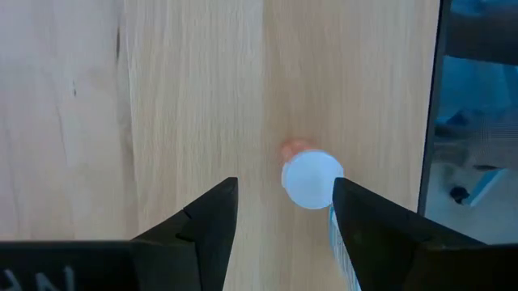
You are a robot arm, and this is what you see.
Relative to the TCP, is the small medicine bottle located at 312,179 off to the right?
Yes.

